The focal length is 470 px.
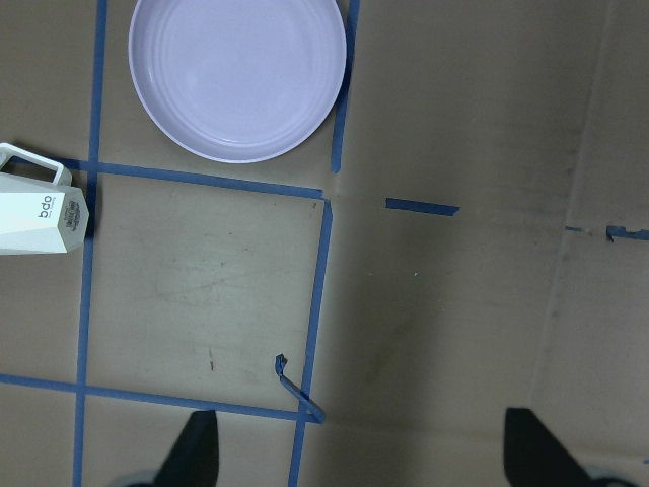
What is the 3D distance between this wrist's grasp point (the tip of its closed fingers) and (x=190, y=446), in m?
0.062

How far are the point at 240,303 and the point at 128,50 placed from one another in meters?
0.266

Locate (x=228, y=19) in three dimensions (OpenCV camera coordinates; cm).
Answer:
(-9.5, -21.1, 44.3)

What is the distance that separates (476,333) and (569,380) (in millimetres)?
114

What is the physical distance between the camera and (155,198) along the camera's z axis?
0.475 m

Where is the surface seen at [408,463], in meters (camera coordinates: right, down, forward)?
(0.087, 0.241, 0.513)

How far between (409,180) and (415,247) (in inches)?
2.67

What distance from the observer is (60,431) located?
515 mm

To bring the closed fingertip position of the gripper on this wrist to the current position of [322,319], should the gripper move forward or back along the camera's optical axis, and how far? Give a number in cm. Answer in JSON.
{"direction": "forward", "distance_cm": 32.9}

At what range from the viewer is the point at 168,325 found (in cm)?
49.4

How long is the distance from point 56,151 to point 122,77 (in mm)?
101

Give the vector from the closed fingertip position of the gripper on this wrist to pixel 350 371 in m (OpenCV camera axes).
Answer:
(0.011, 0.079, 0.338)

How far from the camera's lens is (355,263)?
0.480 metres

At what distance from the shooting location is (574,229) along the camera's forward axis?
471mm

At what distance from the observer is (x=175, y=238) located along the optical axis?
1.575 ft

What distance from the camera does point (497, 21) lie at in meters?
0.443

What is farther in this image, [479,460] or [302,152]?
[479,460]

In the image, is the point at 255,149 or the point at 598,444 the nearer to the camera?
the point at 255,149

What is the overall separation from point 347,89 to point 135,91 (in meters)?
0.208

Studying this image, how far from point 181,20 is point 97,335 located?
1.084 feet

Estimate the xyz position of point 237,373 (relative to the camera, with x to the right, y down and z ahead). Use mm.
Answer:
(-97, 140, 501)

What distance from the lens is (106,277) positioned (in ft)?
1.601

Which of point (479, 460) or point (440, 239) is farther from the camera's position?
point (479, 460)

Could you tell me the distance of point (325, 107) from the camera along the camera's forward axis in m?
0.442

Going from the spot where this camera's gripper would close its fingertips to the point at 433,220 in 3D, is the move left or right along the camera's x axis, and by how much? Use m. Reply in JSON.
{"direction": "right", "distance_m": 0.093}
